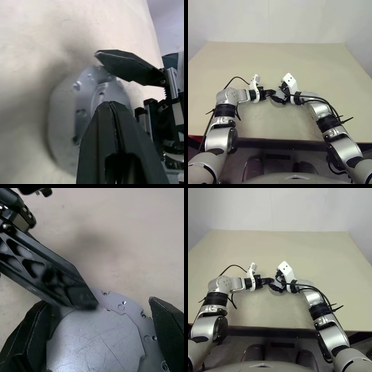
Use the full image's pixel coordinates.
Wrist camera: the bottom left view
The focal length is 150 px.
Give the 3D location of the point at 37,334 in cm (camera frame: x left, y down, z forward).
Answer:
(2.7, 2.6, 7.2)

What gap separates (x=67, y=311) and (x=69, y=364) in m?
0.031

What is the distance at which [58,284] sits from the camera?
96mm

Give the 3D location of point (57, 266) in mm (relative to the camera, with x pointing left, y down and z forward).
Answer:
(20, -8, 89)

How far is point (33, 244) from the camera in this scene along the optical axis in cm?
8.5

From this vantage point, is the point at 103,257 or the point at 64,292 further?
the point at 103,257

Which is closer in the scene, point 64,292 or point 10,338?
point 10,338

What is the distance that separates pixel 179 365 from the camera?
0.071 meters

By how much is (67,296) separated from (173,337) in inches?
2.50

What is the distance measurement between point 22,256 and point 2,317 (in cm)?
6.6

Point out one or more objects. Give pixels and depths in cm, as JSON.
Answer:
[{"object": "housing", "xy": [101, 338], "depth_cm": 9.1}]

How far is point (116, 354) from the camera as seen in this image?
0.284ft

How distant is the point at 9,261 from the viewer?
0.280ft

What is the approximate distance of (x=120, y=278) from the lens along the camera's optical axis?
15.0 cm

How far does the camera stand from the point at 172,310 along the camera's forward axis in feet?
0.268

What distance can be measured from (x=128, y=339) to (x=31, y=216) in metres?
0.109

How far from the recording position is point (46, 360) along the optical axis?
82 millimetres

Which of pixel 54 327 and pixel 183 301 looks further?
pixel 183 301
